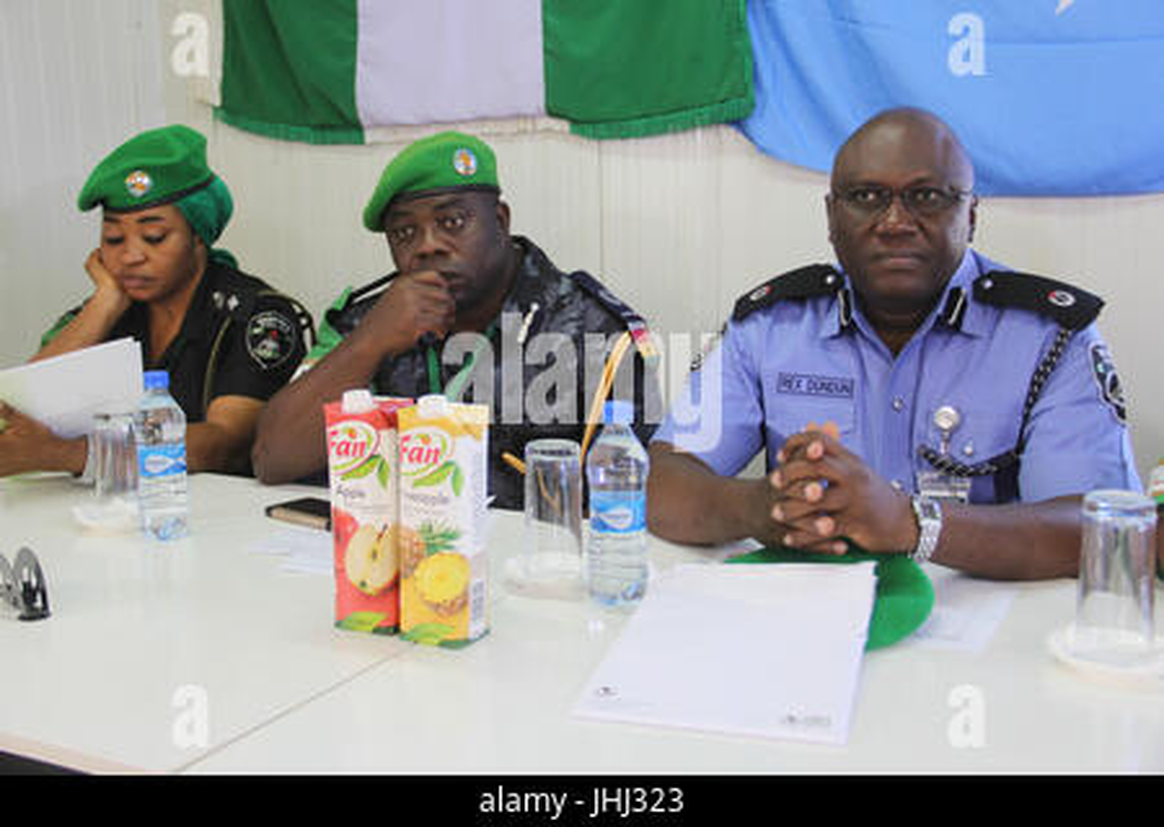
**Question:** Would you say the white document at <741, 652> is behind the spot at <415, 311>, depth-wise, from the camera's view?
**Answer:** no

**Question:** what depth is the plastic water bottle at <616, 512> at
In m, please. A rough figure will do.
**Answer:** 1.5 meters

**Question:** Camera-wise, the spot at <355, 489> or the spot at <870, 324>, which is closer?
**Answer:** the spot at <355, 489>

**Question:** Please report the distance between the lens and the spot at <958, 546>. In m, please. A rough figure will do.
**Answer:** 1.5 meters

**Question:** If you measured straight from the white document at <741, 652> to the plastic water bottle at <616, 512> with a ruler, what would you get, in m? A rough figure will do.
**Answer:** 0.2 meters

